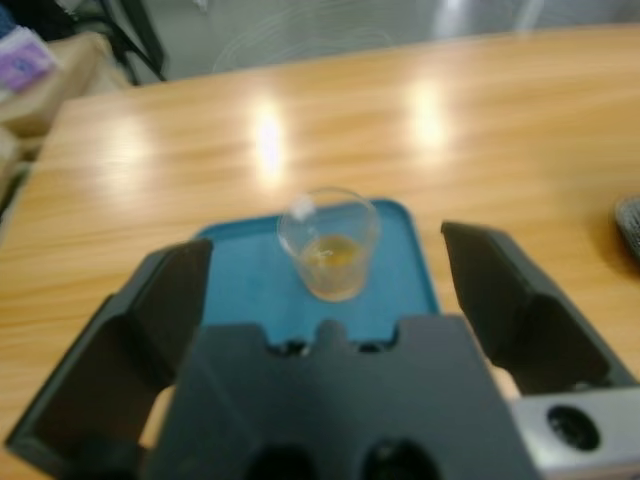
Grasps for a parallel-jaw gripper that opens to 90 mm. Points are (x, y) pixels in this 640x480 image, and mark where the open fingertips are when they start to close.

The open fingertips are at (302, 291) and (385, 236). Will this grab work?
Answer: Yes

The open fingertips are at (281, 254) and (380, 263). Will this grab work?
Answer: Yes

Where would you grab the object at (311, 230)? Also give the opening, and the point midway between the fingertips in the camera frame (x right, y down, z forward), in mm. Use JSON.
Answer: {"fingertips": [[283, 257], [383, 239]], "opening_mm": 90, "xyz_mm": [6, -9, 262]}

